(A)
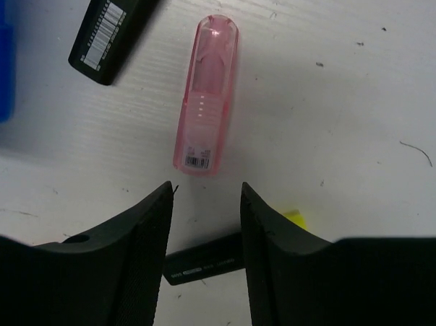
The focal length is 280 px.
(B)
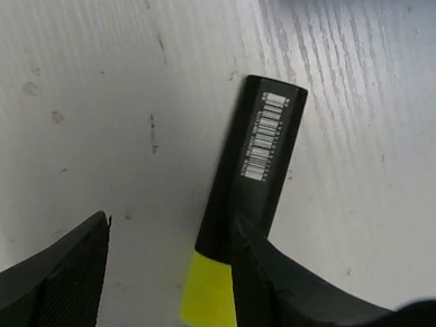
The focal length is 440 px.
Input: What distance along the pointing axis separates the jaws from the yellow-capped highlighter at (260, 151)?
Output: approx. 3.2 centimeters
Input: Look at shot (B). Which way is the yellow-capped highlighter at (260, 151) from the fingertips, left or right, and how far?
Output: right by 3.4 centimeters
